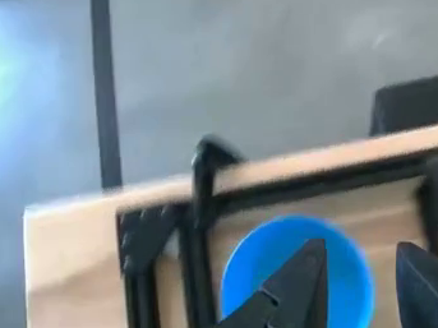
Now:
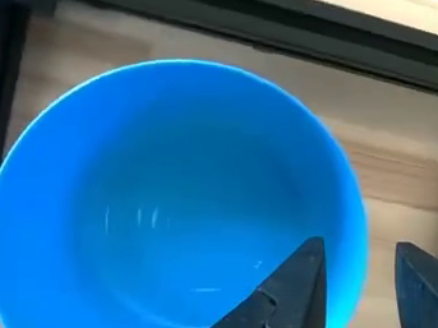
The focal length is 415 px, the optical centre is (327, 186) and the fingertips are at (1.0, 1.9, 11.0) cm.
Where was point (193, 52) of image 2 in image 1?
[277, 213]
